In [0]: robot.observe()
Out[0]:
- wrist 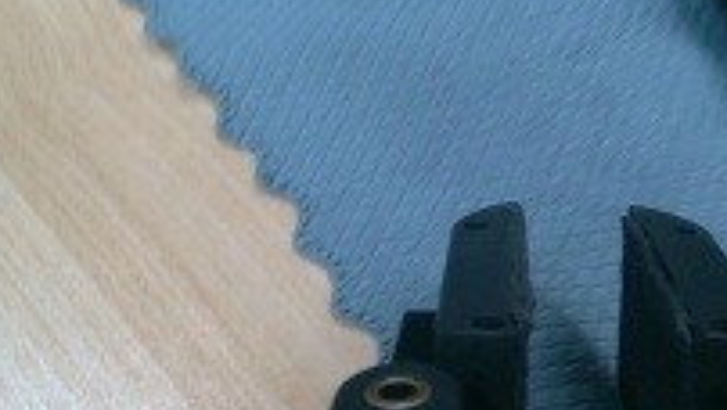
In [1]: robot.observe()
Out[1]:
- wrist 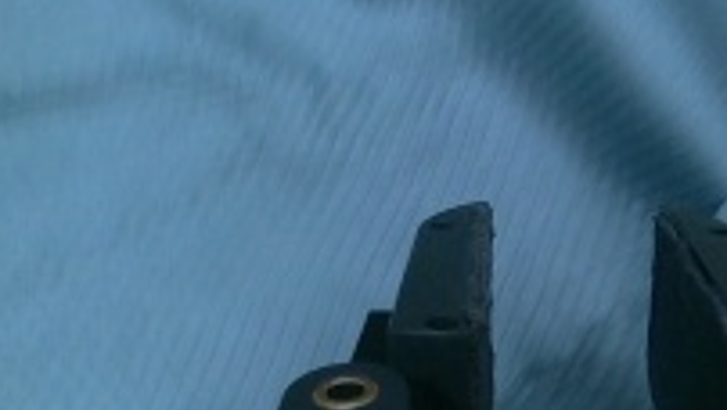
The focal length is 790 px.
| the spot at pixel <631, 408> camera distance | 9.3 centimetres. |
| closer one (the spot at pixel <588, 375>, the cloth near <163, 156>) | The spot at pixel <588, 375>. |
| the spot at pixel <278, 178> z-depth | 12.7 centimetres. |
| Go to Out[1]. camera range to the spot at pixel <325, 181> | 12.4 centimetres. |
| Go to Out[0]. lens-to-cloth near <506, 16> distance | 14.0 centimetres. |
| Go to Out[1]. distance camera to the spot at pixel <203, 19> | 15.2 centimetres. |
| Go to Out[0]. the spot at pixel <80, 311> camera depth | 13.0 centimetres. |
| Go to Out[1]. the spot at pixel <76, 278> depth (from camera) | 14.4 centimetres. |
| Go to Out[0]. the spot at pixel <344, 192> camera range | 11.9 centimetres. |
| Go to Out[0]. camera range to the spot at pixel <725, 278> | 7.6 centimetres. |
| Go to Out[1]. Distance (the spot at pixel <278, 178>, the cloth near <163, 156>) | 2.6 centimetres. |
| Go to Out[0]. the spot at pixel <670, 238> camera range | 8.6 centimetres. |
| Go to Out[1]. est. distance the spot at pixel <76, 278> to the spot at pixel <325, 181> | 5.0 centimetres. |
